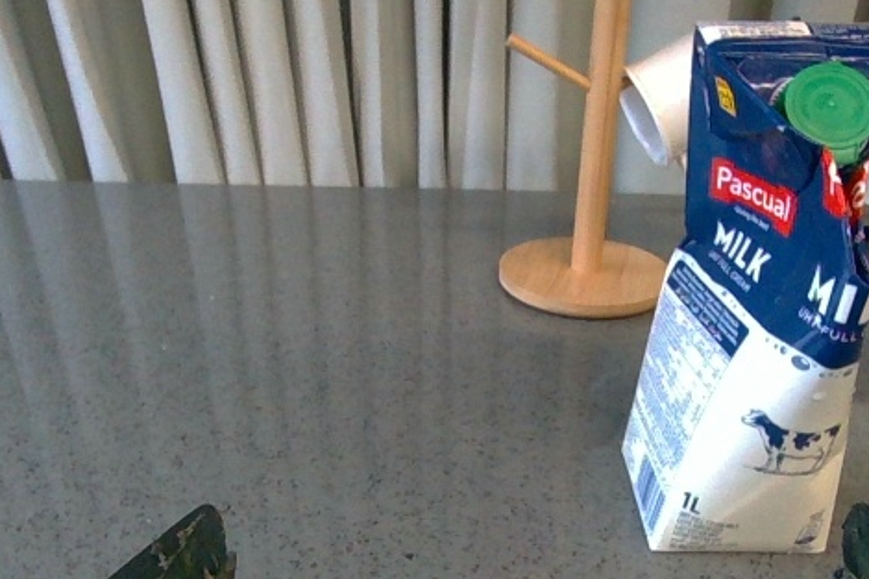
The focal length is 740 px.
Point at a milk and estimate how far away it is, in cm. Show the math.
Position in the image: (760, 302)
Opposite edges: (724, 549), (816, 26)
Size in pixels = sqrt((816 - 724)**2 + (549 - 26)**2) = 531 px
Physical size ~ 19.8 cm
Depth = focal length * physical size / size in pixels = 740 * 19.8 / 531 = 27.6 cm
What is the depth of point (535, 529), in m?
0.318
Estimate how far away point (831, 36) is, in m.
0.247
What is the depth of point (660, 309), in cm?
31.8
